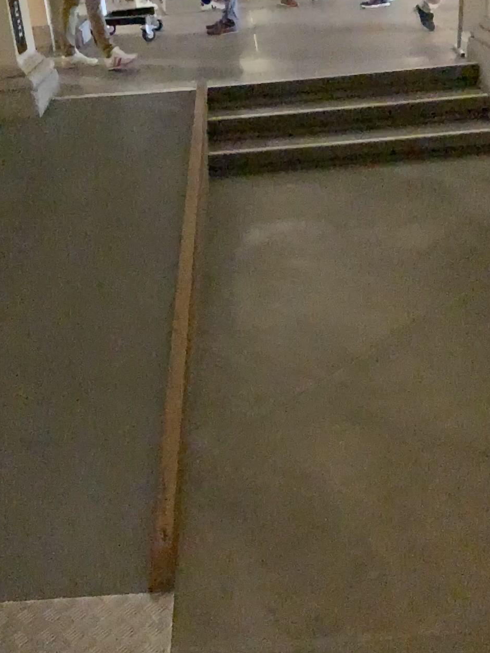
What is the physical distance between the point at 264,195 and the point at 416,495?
2.84m

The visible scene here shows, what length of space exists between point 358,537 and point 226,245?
7.29 ft

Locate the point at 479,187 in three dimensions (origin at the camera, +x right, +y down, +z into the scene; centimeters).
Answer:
(131, -78, 466)

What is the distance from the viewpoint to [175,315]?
310 cm

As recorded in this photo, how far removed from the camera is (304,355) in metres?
3.05

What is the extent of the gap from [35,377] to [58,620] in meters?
1.06

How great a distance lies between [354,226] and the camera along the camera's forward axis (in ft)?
13.9

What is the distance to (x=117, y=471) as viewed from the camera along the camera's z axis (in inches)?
93.8

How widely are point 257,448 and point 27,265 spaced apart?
1.55 meters

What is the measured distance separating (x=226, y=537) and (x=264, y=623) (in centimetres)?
32

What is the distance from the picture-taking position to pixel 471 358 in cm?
294

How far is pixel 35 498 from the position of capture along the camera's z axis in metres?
2.31

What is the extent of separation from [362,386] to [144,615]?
119 centimetres

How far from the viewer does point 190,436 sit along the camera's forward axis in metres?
2.62

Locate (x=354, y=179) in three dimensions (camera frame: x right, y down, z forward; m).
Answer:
(0.66, -0.88, 4.98)

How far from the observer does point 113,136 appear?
492 cm

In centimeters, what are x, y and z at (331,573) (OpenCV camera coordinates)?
(21, 61, 204)

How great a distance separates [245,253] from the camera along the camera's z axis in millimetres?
4001
